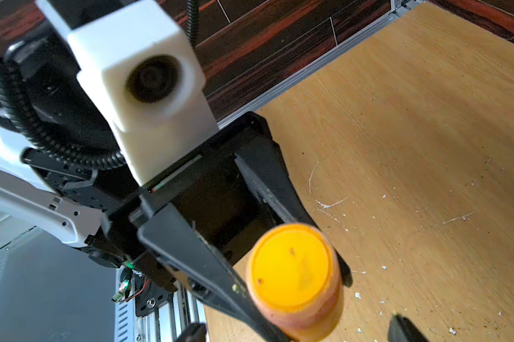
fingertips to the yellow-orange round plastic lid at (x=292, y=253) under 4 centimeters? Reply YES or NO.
YES
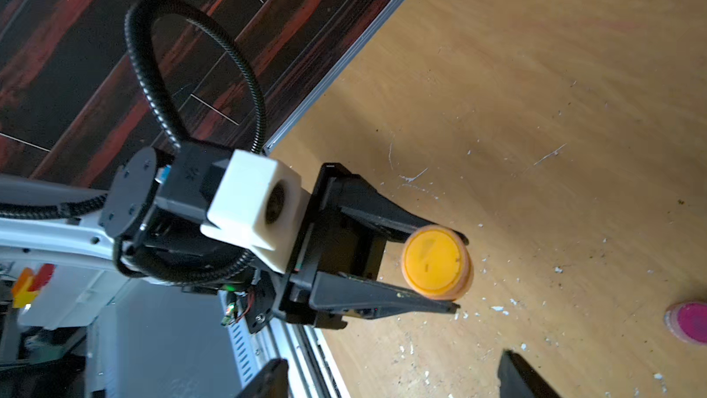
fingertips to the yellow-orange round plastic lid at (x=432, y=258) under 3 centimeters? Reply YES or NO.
NO
